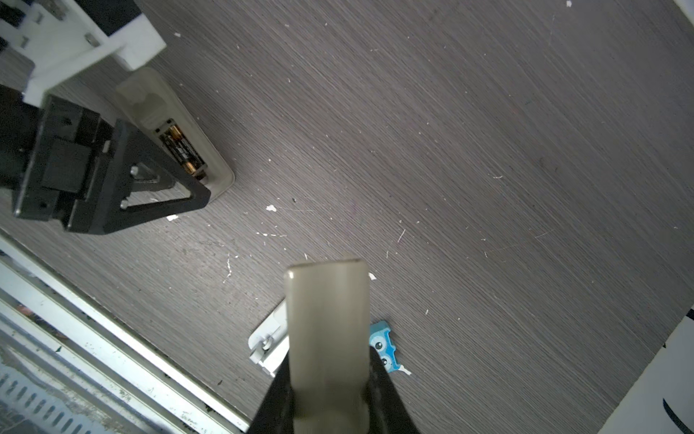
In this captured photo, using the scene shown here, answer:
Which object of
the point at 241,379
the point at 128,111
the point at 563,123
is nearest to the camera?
the point at 128,111

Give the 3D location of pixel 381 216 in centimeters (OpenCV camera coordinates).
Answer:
(5.8, -0.3, 28.3)

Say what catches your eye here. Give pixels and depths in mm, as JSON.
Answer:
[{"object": "batteries", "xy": [183, 152], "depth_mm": 240}, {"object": "remote control", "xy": [150, 98], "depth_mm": 242}, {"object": "flat grey-beige cover", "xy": [326, 307], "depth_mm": 68}]

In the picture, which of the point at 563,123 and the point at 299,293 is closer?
the point at 299,293

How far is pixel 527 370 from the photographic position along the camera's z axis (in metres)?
0.311

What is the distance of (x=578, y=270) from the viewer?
31.1cm

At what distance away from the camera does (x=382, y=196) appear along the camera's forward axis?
282mm

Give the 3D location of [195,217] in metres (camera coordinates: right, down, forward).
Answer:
(-0.147, -0.002, 0.264)

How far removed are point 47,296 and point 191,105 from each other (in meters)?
0.240

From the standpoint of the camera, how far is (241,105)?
0.262 m

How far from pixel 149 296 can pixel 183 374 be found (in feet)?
0.297

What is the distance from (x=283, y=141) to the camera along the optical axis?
0.880ft

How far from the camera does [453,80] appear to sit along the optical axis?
28.2 centimetres

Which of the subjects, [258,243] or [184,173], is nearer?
[184,173]

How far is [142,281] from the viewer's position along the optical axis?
0.263 m

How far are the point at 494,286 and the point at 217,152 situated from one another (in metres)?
0.356

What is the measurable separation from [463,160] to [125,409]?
0.462 metres

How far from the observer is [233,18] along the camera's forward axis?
0.843 ft
